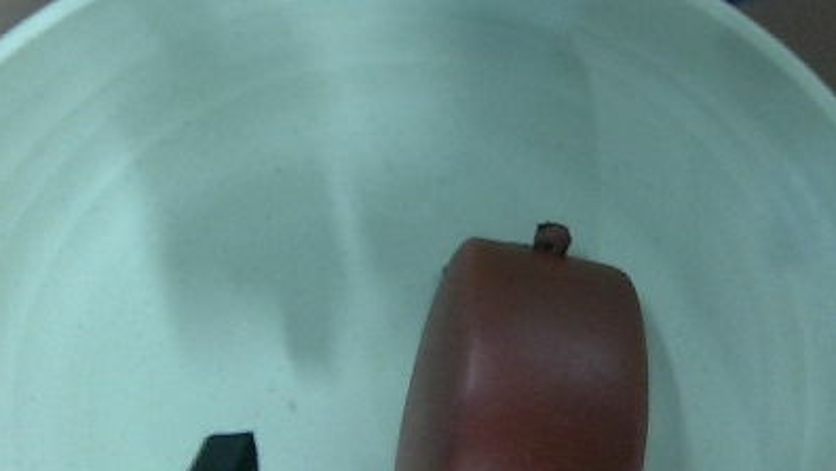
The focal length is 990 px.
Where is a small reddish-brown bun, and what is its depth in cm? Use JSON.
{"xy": [526, 406], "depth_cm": 14.6}
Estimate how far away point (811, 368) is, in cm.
18.8
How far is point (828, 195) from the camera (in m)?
0.172
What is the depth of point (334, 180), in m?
0.178
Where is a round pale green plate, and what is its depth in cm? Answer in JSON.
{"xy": [110, 229], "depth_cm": 17.5}
